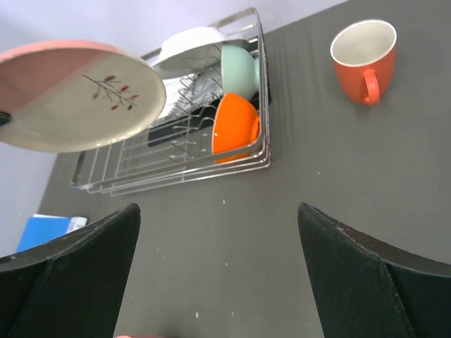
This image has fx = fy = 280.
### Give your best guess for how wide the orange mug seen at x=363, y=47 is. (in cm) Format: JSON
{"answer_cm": 8.1}

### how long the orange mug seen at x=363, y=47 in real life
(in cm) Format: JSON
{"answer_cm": 11.7}

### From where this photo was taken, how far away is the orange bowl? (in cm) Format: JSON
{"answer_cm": 39.5}

